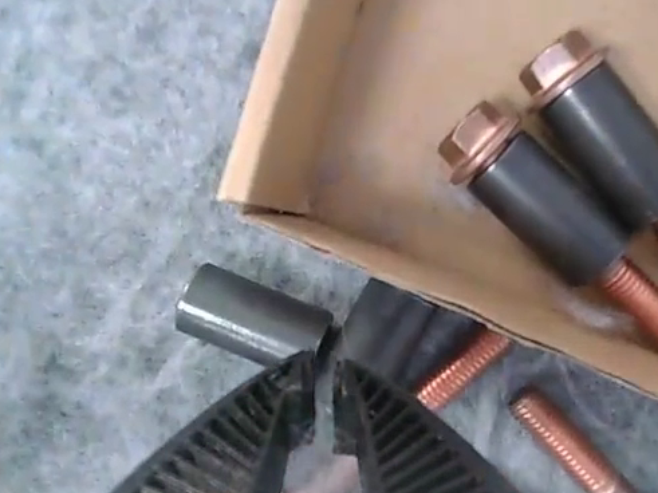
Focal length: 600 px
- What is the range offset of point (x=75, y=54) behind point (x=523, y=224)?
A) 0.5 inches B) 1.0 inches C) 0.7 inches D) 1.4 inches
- D
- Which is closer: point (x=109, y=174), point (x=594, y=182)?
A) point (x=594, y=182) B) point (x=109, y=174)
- A
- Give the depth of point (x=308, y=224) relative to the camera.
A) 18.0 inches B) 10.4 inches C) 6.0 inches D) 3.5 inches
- C
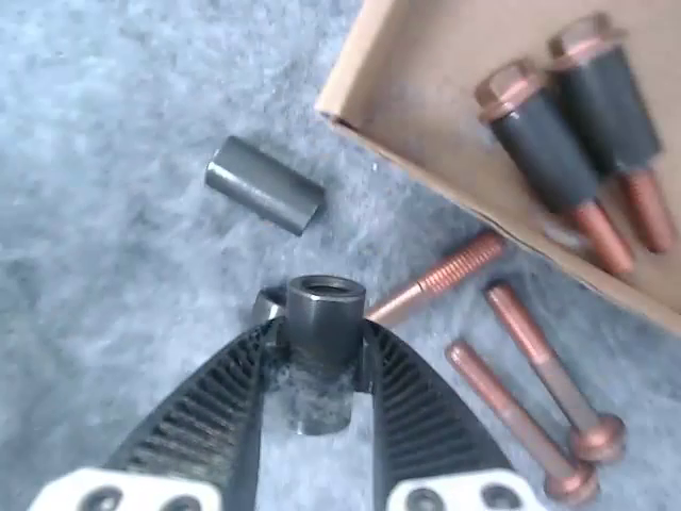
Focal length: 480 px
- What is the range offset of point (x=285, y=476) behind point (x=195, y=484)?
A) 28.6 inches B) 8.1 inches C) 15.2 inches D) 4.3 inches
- D
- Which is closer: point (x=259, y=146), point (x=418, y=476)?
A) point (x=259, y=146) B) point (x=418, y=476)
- B
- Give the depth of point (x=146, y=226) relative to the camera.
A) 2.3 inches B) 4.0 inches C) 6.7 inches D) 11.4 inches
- C
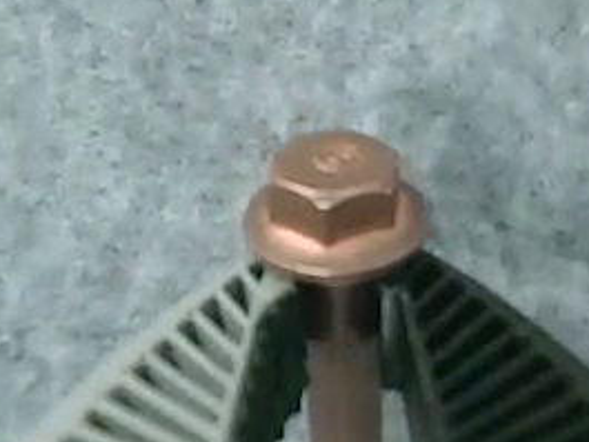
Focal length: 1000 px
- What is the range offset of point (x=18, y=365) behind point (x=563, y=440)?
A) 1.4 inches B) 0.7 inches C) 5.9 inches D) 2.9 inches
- D
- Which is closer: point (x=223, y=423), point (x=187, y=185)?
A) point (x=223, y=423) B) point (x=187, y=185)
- A
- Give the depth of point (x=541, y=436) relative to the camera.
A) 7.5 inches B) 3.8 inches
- B
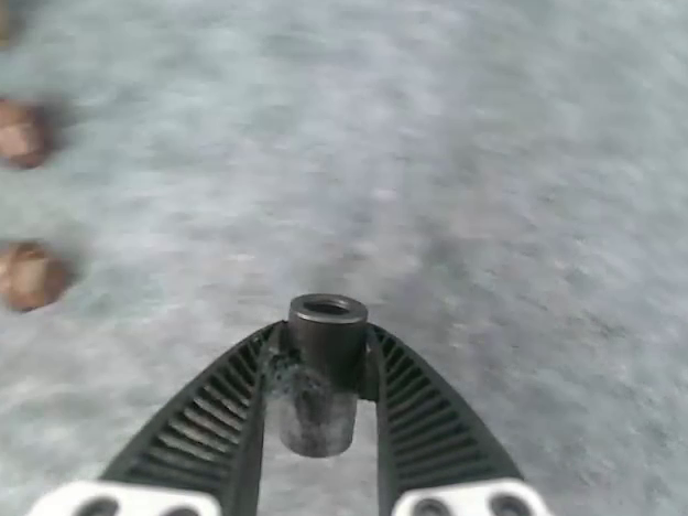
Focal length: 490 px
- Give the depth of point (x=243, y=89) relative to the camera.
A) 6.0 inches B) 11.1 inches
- A
